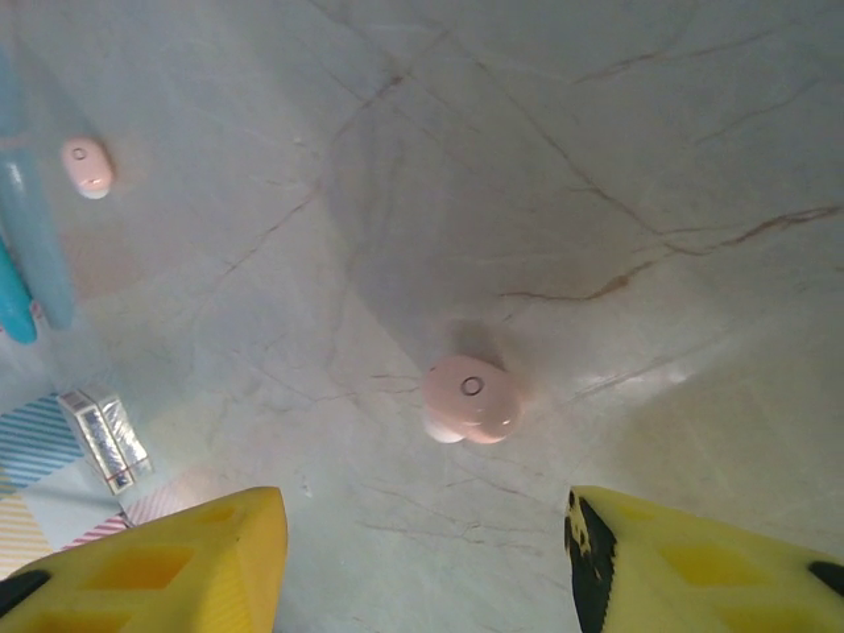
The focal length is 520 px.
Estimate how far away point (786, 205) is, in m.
0.063
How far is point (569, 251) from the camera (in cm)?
8.6
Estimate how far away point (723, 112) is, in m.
0.064
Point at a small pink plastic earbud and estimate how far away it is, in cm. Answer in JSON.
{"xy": [472, 401], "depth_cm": 9.9}
